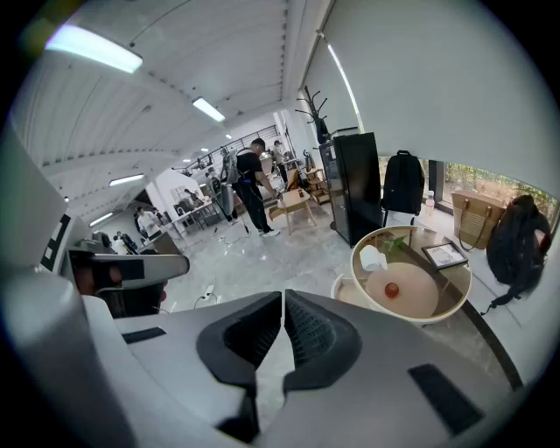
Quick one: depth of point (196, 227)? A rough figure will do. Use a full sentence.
In camera coordinates, point (196, 227) has a depth of 462 cm.
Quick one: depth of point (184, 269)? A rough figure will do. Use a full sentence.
In camera coordinates, point (184, 269) has a depth of 14 cm.
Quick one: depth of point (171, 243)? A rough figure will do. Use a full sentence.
In camera coordinates, point (171, 243) has a depth of 271 cm.
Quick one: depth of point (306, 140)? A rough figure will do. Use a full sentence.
In camera coordinates, point (306, 140) has a depth of 312 cm.
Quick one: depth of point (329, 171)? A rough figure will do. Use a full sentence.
In camera coordinates, point (329, 171) has a depth of 126 cm.
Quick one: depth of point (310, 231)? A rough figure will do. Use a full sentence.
In camera coordinates, point (310, 231) has a depth of 197 cm.
